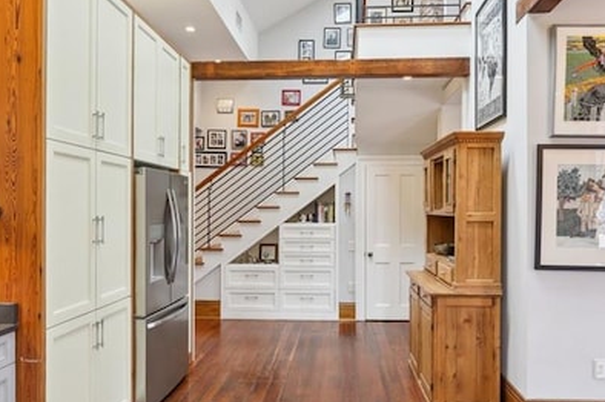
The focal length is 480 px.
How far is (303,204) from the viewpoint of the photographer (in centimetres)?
639

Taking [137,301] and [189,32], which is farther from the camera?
[189,32]

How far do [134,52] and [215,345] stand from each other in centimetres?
310

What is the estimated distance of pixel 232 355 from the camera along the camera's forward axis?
15.6ft

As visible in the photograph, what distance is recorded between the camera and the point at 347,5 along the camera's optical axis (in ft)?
26.6

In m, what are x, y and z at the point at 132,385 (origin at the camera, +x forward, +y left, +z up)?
(3.30, 1.13, -1.24)

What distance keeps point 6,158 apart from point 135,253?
1.16 m

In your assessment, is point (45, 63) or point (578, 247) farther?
point (578, 247)

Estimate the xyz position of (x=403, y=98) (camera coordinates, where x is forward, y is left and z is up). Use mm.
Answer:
(5233, -1109, 1120)

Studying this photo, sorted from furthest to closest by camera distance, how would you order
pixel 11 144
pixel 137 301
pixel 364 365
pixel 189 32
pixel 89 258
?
1. pixel 189 32
2. pixel 364 365
3. pixel 137 301
4. pixel 89 258
5. pixel 11 144

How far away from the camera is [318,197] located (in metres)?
6.49

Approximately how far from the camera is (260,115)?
8.13 meters

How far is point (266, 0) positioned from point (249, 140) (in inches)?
87.3

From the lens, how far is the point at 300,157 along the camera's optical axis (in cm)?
742

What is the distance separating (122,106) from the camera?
3.09m

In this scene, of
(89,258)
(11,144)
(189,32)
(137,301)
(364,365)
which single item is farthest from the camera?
(189,32)

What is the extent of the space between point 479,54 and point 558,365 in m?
2.49

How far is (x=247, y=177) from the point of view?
745cm

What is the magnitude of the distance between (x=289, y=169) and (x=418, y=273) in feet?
11.7

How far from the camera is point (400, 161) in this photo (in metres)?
6.07

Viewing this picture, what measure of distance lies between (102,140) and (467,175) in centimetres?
237

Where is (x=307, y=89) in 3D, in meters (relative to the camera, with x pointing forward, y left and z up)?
(8.13, -0.10, 1.88)

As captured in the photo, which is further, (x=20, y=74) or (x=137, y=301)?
(x=137, y=301)
